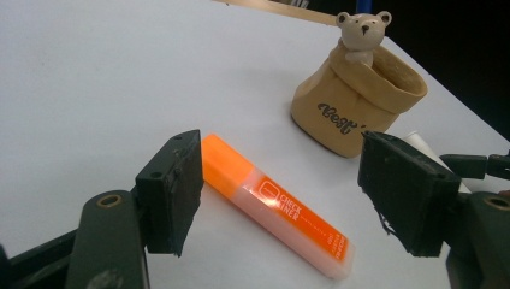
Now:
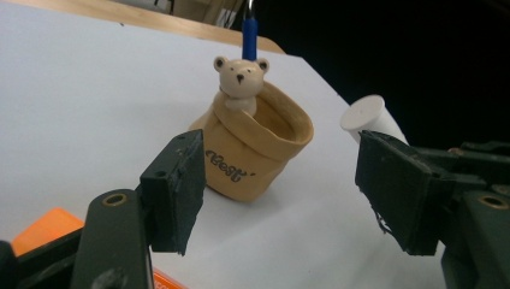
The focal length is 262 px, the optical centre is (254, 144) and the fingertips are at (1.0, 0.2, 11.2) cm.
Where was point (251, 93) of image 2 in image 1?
[372, 45]
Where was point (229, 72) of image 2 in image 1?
[352, 25]
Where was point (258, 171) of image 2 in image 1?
[369, 123]
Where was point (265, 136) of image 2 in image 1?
[382, 87]
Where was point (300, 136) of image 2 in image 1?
[413, 91]
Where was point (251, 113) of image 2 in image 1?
[370, 65]
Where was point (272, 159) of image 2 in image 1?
[386, 111]
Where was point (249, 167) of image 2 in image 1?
[361, 119]
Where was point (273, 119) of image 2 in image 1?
[384, 76]
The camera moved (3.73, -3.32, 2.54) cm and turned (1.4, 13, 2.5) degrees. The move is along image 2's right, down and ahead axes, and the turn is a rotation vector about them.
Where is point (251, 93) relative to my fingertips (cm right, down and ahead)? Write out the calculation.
Same point in image 1: (372, 45)
Lens distortion: small
With the camera's turn undone = (372, 45) rotated by (-1.4, -13, -2.5) degrees = (302, 55)
Parallax in x = 302 − 251 = 51 px
Pixels from centre = 302 − 254 = 48 px
Depth = (focal length × move right − pixels from centre × move ahead) / parallax = (262 × 3.73 − 48 × 2.54) / 51 = (977.26 − 121.92) / 51 = 855.34 / 51 = 16.8 cm
Right of the camera = (x − centre x) × depth / focal length = (251 − 254) × 16.8 / 262 = -0.2 cm
Down from the camera = (y − centre y) × depth / focal length = (93 − 144) × 16.8 / 262 = -3.3 cm
Offset = (right, down, depth) − fingertips = (-0.2, -3.3, 16.8) − (1.0, 0.2, 11.2) = (-1.2, -3.5, 5.6) cm
Between the fingers? no
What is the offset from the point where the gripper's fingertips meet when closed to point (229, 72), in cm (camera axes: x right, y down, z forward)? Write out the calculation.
Same point in image 1: (352, 25)
Lens distortion: small
With the camera's turn undone = (352, 25) rotated by (-1.4, -13, -2.5) degrees = (283, 36)
Parallax in x = 283 − 229 = 54 px
Pixels from centre = 283 − 254 = 29 px
Depth = (focal length × move right − pixels from centre × move ahead) / parallax = (262 × 3.73 − 29 × 2.54) / 54 = (977.26 − 73.66) / 54 = 903.6 / 54 = 16.7 cm
Right of the camera = (x − centre x) × depth / focal length = (229 − 254) × 16.7 / 262 = -1.6 cm
Down from the camera = (y − centre y) × depth / focal length = (72 − 144) × 16.7 / 262 = -4.6 cm
Offset = (right, down, depth) − fingertips = (-1.6, -4.6, 16.7) − (1.0, 0.2, 11.2) = (-2.6, -4.8, 5.5) cm
Between the fingers? no
